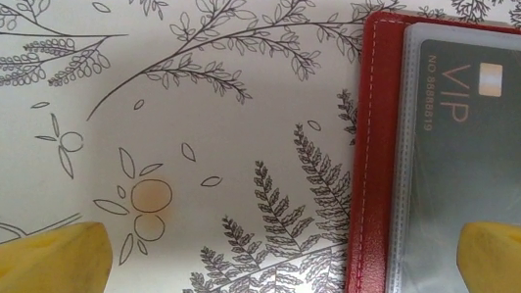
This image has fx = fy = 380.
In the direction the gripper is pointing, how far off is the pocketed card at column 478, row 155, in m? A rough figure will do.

about 0.04 m

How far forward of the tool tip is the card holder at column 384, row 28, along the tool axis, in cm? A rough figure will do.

about 6 cm

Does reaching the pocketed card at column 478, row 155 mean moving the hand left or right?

right

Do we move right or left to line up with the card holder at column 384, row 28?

right

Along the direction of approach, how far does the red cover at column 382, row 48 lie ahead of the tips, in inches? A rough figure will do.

about 2 in

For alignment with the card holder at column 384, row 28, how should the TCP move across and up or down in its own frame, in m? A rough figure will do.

right: 0.03 m, up: 0.04 m

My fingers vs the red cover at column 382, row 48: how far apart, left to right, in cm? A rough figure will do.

right: 3 cm

